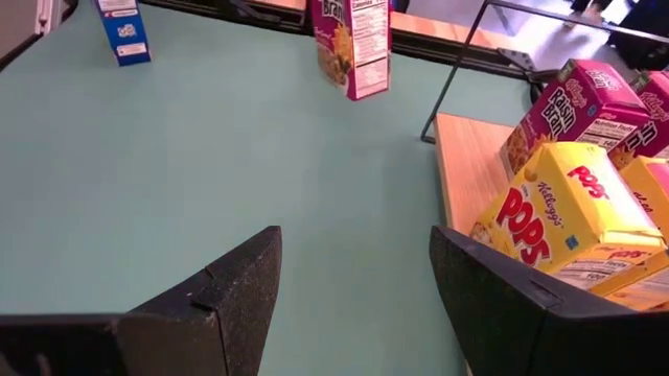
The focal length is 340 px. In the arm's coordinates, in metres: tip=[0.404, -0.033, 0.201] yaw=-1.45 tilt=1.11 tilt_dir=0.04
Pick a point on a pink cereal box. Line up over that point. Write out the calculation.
Pink cereal box: pixel (351, 21)
Going straight down, the gripper lands: below the image
Offset right in the image ≈ 0.008 m
Offset up in the image ≈ 0.230 m
Image right, in the arm's axes = (cos(yaw), sin(yaw)) = (cos(-1.45), sin(-1.45)) = (0.121, -0.993)
Image up, in the arm's axes = (-sin(yaw), cos(yaw)) = (0.993, 0.121)
Move = offset right · image right + offset up · image up = 0.008 · (0.121, -0.993) + 0.230 · (0.993, 0.121) = (0.229, 0.020) m
New position = tip + move = (0.404, -0.033) + (0.229, 0.020) = (0.633, -0.013) m
Length of the move = √(0.229² + 0.020²) = 0.230 m
Lined up before the move (within 0.02 m)? 0.230 ≥ 0.02, so no
